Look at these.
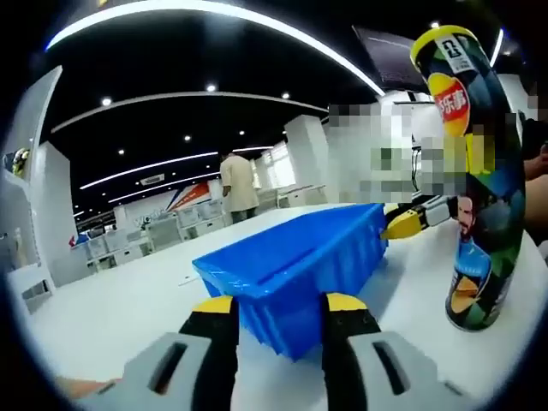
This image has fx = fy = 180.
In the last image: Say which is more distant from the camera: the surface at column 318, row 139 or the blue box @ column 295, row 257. surface at column 318, row 139
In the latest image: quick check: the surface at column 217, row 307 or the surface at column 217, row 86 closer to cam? surface at column 217, row 307
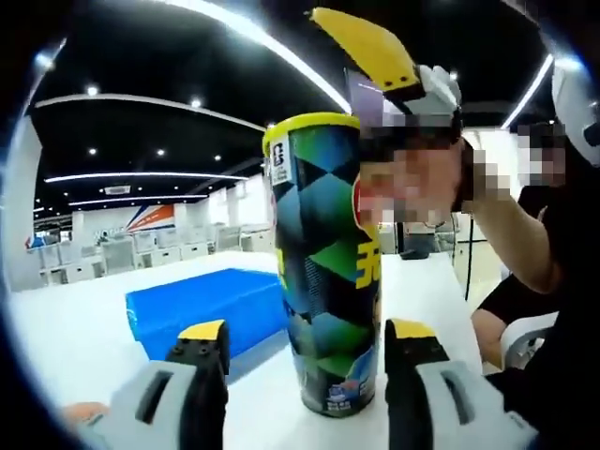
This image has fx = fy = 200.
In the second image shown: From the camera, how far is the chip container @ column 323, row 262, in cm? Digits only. 9.7
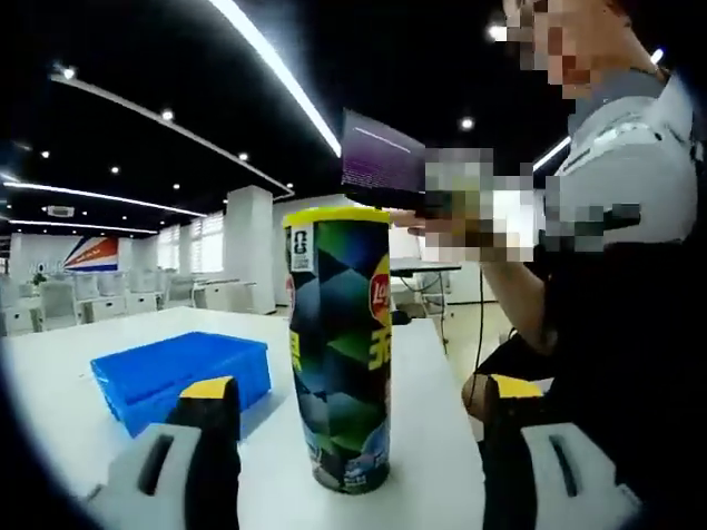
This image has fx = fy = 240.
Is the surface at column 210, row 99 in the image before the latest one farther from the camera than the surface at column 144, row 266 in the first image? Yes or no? yes
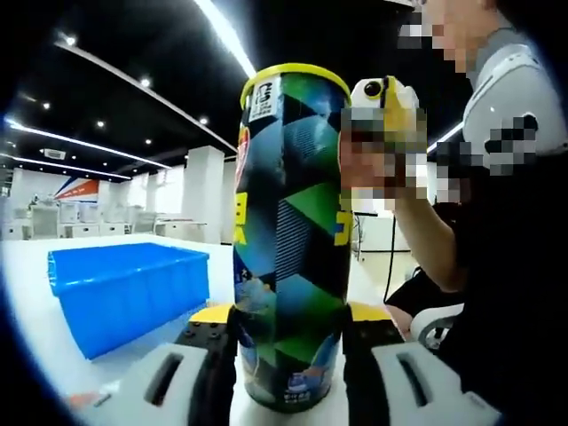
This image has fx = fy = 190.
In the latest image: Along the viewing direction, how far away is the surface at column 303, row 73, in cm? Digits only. 7.1
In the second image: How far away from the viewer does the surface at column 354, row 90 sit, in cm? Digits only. 67.0
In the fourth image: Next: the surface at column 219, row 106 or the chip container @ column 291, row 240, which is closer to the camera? chip container @ column 291, row 240
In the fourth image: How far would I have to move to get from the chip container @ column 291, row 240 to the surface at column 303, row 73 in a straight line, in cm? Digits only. 7.8
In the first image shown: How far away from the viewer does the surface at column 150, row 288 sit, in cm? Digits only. 31.8
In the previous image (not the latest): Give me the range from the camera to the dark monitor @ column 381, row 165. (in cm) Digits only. 91.2
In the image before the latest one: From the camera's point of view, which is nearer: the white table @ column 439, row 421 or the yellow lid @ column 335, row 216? yellow lid
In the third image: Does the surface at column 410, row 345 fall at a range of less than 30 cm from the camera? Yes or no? no
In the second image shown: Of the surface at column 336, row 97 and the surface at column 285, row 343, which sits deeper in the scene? surface at column 336, row 97
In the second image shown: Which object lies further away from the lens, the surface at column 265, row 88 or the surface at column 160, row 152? surface at column 160, row 152
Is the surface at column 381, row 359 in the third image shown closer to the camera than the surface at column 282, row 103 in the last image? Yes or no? no
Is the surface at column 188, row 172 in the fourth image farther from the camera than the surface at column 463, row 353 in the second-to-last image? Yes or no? yes
